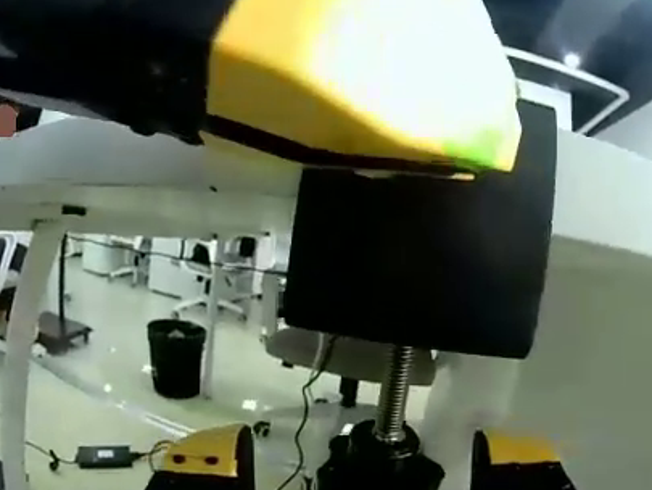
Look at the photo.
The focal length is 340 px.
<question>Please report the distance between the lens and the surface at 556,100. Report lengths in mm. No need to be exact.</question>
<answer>2567 mm.</answer>
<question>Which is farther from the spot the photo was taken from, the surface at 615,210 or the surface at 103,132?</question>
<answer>The surface at 103,132.</answer>
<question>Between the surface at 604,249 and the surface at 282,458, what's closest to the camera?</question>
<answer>The surface at 604,249.</answer>
